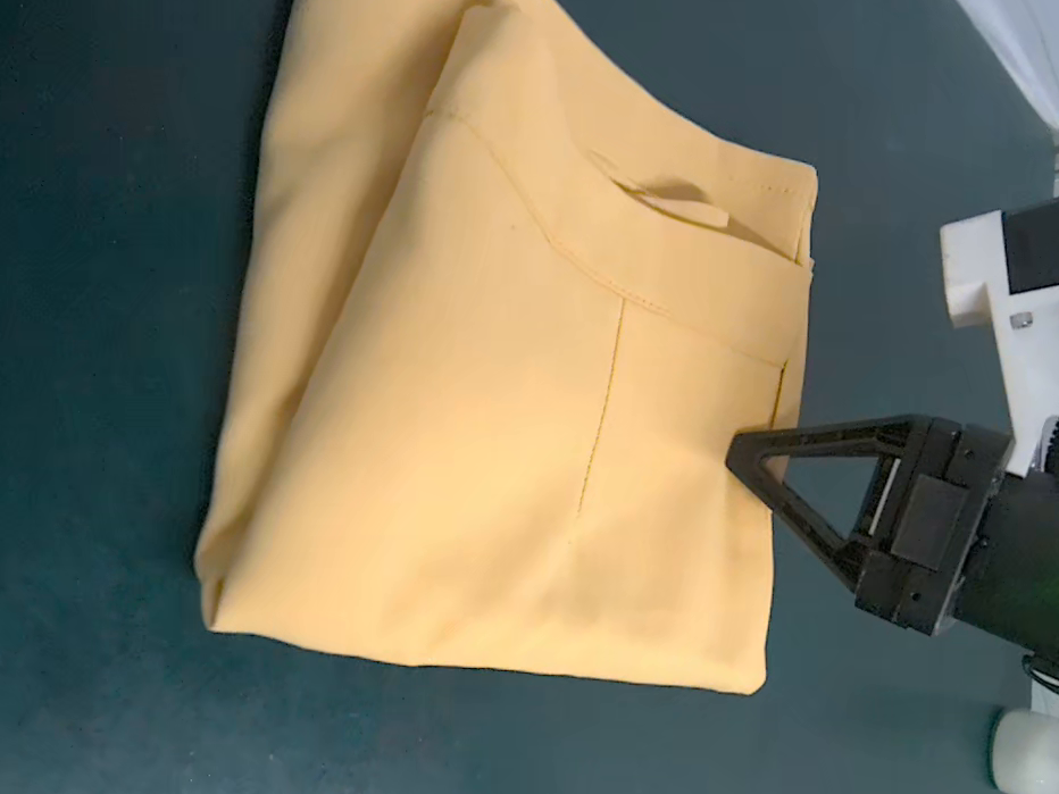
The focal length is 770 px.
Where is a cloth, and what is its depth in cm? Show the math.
Pixel: (527, 282)
Opposite edges: (471, 664), (574, 24)
Size in the image = √((574 - 471)² + (664 - 24)²) = 648 px
True size ≈ 21.9 cm
Depth = focal length × true size / size in the image = 770 × 21.9 / 648 = 26.0 cm
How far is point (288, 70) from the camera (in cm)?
21.7
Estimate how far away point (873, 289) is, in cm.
45.8
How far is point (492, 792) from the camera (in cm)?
27.4
